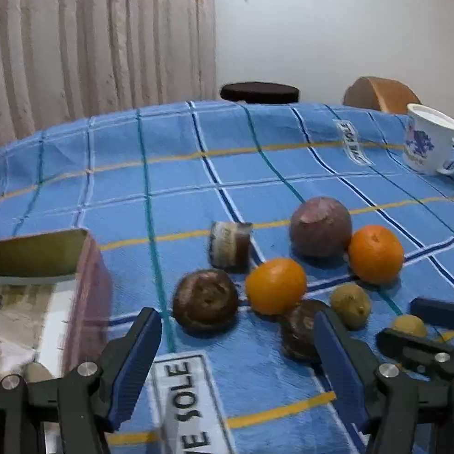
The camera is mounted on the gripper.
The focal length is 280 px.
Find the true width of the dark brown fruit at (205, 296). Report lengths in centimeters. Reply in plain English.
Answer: To grasp the dark brown fruit at (205, 296), the gripper must open about 3.9 centimeters.
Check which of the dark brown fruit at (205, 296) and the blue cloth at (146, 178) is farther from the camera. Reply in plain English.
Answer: Given the dark brown fruit at (205, 296) and the blue cloth at (146, 178), the farther one from the lens is the blue cloth.
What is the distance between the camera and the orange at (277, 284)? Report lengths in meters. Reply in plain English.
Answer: The estimated depth of the orange at (277, 284) from the camera is 0.165 meters.
